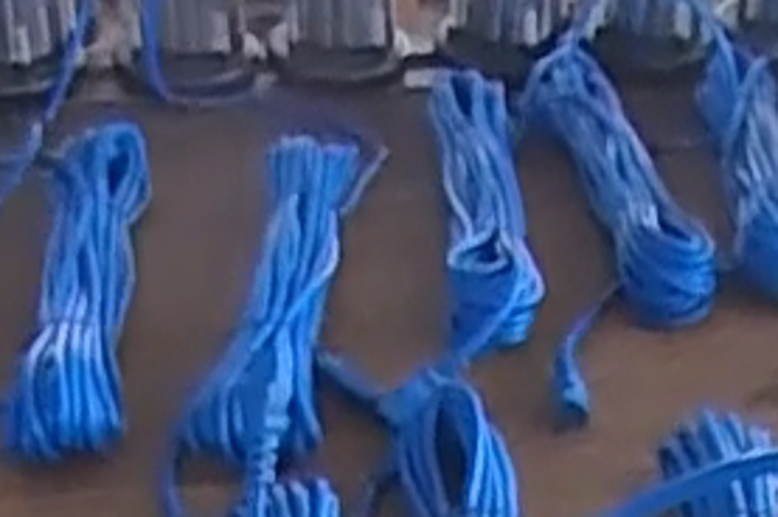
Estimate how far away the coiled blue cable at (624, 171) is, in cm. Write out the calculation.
Edges: (549, 53), (695, 322)
Physical span ≈ 22.6 cm
Apparent span = √((695 − 549)² + (322 − 53)²) = 306 px
Focal length ≈ 1720 px
Distance from the camera = focal length × physical span ÷ apparent span = 1720 × 22.6 ÷ 306 = 127.0 cm
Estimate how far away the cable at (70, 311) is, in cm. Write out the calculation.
Edges: (99, 123), (61, 458)
Physical span ≈ 21.4 cm
Apparent span = √((99 − 61)² + (458 − 123)²) = 337 px
Distance from the camera = focal length × physical span ÷ apparent span = 1720 × 21.4 ÷ 337 = 109.2 cm
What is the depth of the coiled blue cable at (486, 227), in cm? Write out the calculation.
Edges: (472, 69), (497, 349)
Physical span ≈ 19.7 cm
Apparent span = √((497 − 472)² + (349 − 69)²) = 281 px
Distance from the camera = focal length × physical span ÷ apparent span = 1720 × 19.7 ÷ 281 = 120.6 cm
